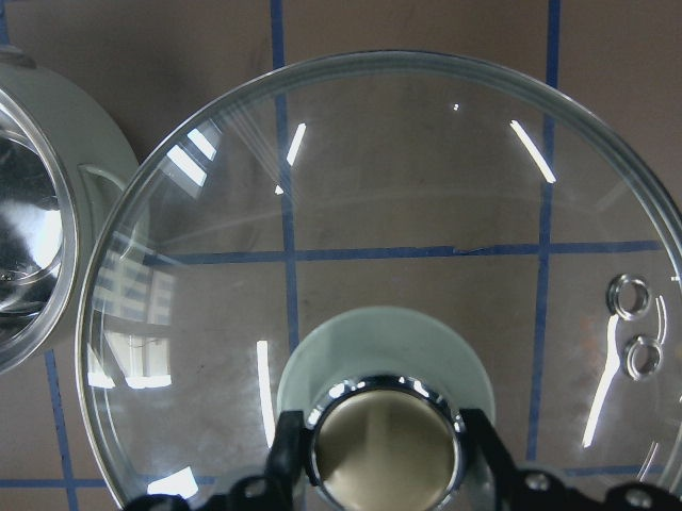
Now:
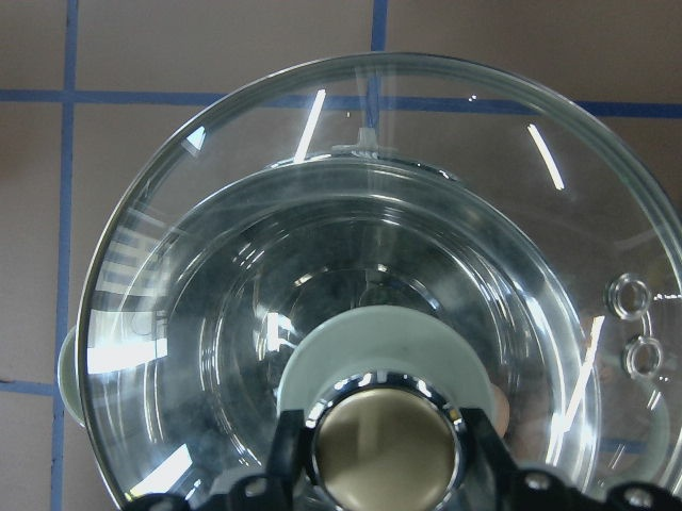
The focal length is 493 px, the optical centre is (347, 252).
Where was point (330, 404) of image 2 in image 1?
moved
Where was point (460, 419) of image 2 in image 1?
moved
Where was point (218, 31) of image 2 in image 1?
out of view
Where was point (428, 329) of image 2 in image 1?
moved
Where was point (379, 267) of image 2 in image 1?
out of view
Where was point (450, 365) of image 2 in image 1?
moved
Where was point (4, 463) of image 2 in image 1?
out of view
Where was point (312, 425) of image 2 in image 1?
moved
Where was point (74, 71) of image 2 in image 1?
out of view
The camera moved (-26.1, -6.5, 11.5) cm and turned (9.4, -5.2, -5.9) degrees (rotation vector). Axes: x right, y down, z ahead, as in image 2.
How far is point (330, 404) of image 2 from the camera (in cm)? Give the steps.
Same point in image 1: it moved, so can't triangulate
Depth by eye ≈ 14.7 cm
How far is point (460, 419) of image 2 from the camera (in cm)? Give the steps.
Same point in image 1: it moved, so can't triangulate
Depth by eye ≈ 14.8 cm
